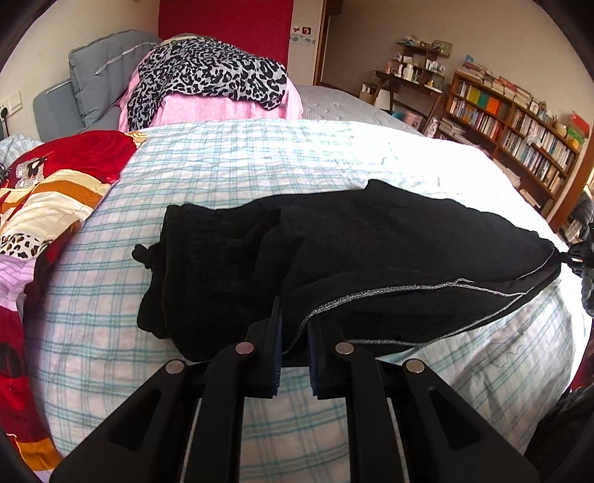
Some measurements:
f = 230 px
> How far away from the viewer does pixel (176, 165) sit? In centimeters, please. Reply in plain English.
Roughly 36.2cm from the viewpoint.
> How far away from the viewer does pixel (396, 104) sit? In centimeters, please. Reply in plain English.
Roughly 280.9cm from the viewpoint.
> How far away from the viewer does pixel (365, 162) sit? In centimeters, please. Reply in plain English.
Roughly 47.1cm from the viewpoint.
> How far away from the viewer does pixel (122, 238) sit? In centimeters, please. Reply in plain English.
Roughly 23.0cm from the viewpoint.
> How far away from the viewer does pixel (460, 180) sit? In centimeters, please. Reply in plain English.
Roughly 51.0cm from the viewpoint.
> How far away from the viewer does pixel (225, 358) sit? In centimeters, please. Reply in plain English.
Roughly 6.7cm from the viewpoint.
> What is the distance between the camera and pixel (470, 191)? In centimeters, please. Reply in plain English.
It's roughly 47.9cm from the lens.
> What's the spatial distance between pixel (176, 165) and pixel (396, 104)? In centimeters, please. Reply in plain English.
Around 365.8cm.
